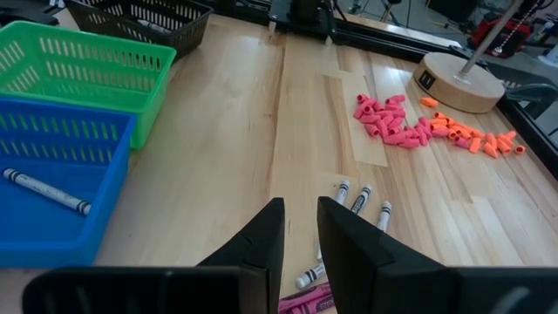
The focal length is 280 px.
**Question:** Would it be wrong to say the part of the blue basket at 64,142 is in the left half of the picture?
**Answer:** No.

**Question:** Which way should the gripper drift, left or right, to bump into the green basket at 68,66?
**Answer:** Left.

